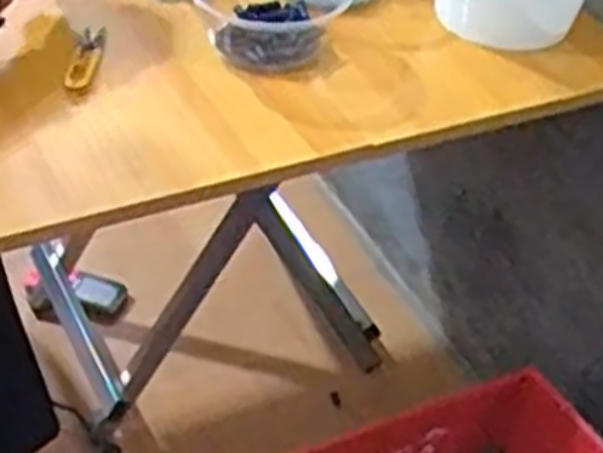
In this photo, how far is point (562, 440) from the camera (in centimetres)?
103.0

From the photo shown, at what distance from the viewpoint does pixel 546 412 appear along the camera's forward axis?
103.8cm

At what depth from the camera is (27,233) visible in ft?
2.43

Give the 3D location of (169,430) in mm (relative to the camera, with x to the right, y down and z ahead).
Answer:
(-156, 241, 1243)

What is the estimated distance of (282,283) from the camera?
4.358ft

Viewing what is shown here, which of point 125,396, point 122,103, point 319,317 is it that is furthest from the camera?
point 319,317

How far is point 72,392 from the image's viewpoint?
4.642 feet

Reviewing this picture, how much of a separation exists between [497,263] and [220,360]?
35.4 centimetres

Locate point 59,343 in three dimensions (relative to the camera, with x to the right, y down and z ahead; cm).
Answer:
(-32.2, 15.6, 139.0)

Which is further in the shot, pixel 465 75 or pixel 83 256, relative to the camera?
pixel 83 256

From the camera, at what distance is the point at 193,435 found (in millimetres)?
1253

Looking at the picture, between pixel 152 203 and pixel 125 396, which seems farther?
pixel 125 396

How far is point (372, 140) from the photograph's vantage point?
2.718 ft

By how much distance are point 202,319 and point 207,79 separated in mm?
449

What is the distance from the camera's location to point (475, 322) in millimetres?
1315

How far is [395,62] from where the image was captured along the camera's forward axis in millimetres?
940

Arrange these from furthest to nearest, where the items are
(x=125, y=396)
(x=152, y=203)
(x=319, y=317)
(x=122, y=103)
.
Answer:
(x=319, y=317), (x=125, y=396), (x=122, y=103), (x=152, y=203)

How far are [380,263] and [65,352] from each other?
0.45m

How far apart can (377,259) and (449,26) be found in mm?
555

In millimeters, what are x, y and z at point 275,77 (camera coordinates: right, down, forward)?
(-22, -125, 884)

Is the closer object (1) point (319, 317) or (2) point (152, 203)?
(2) point (152, 203)

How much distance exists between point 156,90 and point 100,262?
1.745 feet

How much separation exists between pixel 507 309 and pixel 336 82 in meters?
0.47
